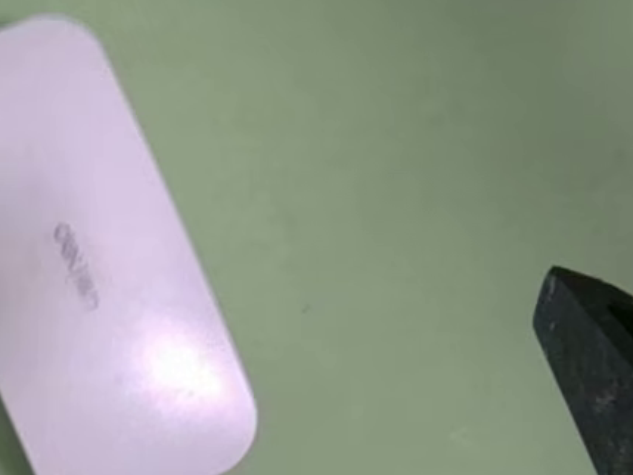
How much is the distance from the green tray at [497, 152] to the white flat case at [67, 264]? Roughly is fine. 6 inches
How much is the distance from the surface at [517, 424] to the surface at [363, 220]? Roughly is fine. 3 inches
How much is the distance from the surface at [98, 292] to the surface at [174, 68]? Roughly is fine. 3 inches
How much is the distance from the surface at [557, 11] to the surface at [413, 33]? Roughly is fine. 2 inches
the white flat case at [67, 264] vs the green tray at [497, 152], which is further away the green tray
